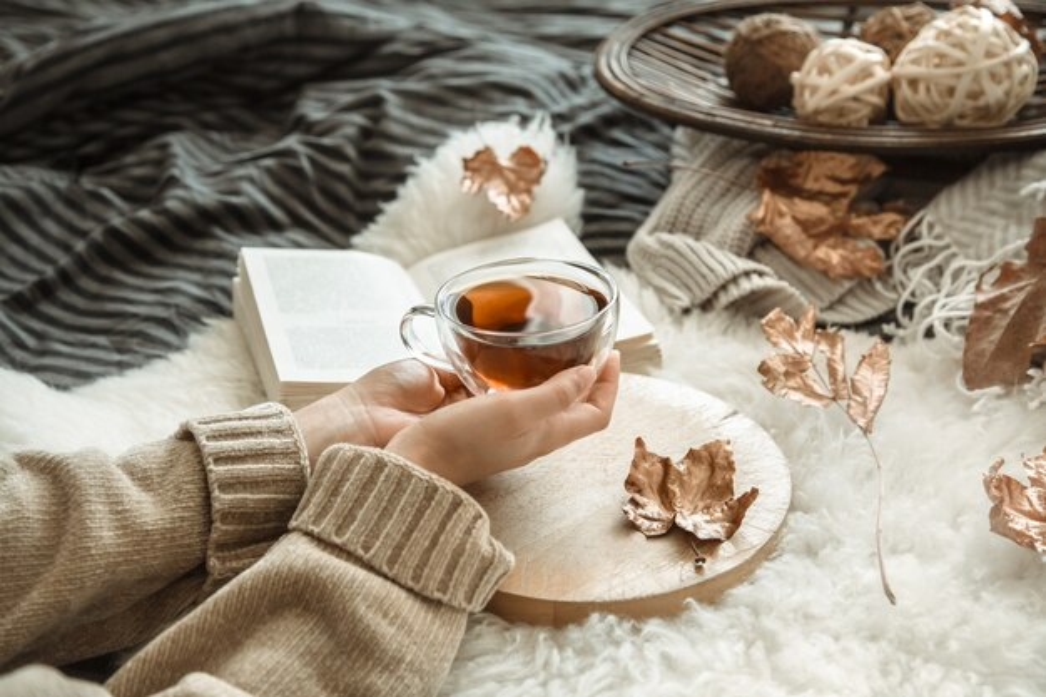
need width of the twine wrapped ball seen at <842, 84> approx. 7.2 centimetres
What's the camera's distance to the twine wrapped ball seen at <842, 84>? approx. 129.5 centimetres
What is the longest dimension of the open book seen at <370, 301>? approx. 26.0 centimetres
What depth does the camera see the open book seen at <370, 301> at? approx. 127.2 centimetres
Give me a length estimate for the ribbed cuff seen at <403, 525>. approx. 11.5 centimetres
How long is the glass teacup seen at <518, 323> in reality? approx. 12.4 centimetres
